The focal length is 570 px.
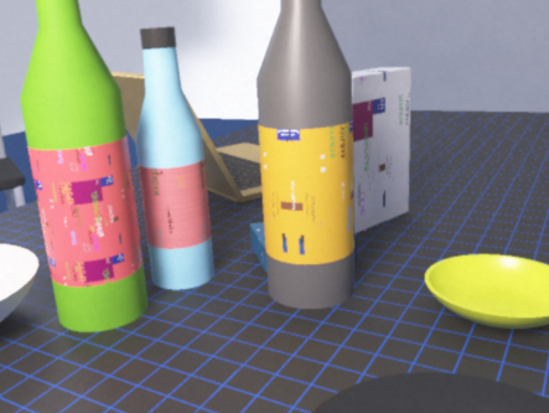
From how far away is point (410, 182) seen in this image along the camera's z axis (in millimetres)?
820

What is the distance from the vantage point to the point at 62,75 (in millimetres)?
401

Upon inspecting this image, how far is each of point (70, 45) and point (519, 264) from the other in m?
0.400

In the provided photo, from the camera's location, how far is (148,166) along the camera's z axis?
0.493 metres

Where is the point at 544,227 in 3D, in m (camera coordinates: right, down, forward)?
(0.287, 0.022, 0.629)

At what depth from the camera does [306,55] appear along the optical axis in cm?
42.2

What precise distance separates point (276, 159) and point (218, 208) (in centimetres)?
31.5

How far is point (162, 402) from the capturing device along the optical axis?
365 mm

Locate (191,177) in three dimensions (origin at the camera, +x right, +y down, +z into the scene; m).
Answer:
(-0.073, -0.025, 0.499)

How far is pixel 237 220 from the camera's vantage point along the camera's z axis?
70.3 centimetres

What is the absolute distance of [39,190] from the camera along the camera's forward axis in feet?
1.411

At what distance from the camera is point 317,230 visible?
456 millimetres

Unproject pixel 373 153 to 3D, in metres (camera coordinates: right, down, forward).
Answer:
(0.108, -0.058, 0.631)

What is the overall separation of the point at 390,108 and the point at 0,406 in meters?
0.475

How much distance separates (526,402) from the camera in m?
0.333
